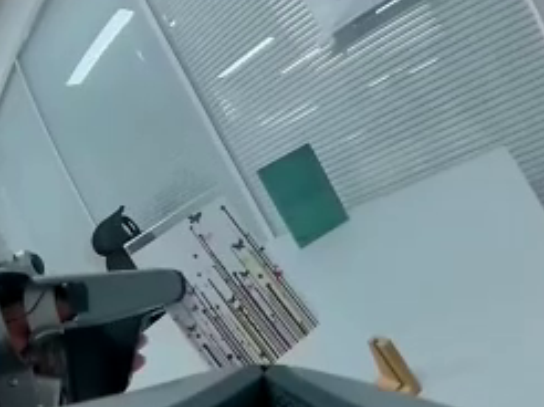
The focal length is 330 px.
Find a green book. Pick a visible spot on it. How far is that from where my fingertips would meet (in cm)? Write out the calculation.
Where the fingertips would meet: at (252, 363), depth: about 10.7 cm
Green book: at (308, 204), depth: about 93.6 cm
Ahead = object depth - fingertip depth = 93.6 - 10.7 = 82.9 cm
Right of the fingertips: about 10.7 cm
Down from the fingertips: about -6.0 cm
Straight-line distance = sqrt(ahead^2 + right^2 + down^2) = sqrt(82.9^2 + 10.7^2 + (-6.0)^2) = 83.8 cm
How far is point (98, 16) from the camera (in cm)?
132.1
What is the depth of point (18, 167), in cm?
214.5
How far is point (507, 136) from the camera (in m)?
0.807
